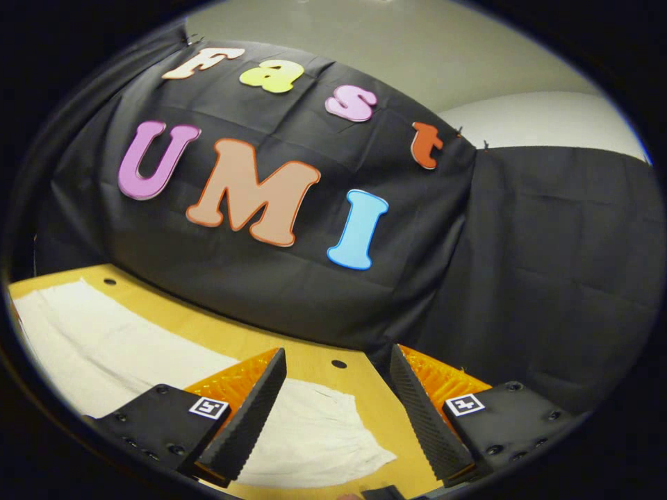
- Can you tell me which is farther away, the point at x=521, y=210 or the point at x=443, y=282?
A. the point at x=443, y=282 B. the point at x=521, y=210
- A.
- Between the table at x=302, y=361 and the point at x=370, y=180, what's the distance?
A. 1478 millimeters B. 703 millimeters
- B.
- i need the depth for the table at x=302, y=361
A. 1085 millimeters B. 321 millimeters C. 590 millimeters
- C.
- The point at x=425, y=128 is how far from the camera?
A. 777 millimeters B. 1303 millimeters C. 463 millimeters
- A.
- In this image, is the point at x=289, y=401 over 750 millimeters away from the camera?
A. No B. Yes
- A.
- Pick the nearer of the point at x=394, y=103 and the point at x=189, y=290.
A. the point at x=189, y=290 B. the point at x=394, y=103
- A.
